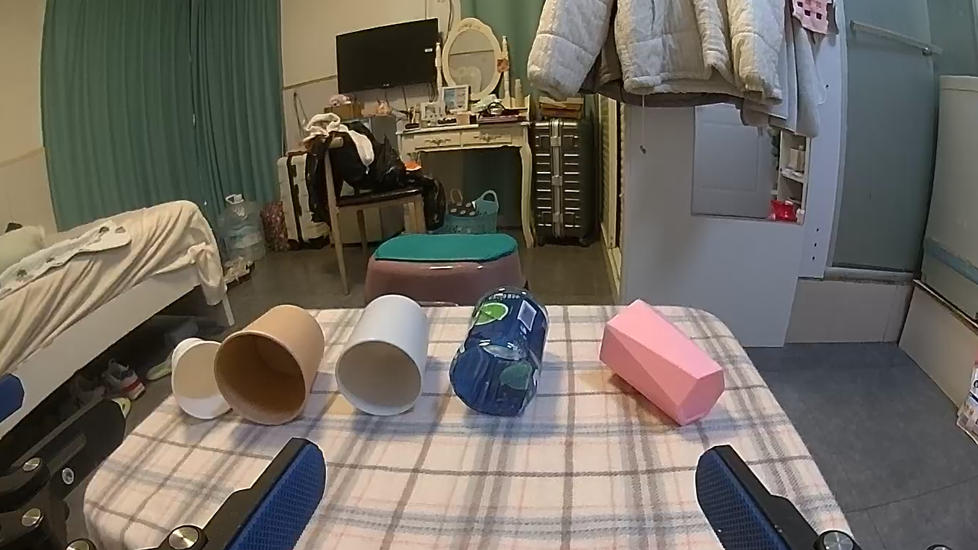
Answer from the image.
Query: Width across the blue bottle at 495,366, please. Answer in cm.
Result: Roughly 6.1 cm
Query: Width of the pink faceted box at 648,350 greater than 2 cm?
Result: Yes
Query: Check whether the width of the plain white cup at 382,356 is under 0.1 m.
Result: Yes
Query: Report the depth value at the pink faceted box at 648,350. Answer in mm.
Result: Roughly 330 mm
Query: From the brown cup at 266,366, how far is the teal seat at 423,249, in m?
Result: Roughly 0.585 m
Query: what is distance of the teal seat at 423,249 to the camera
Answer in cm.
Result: Roughly 94.1 cm
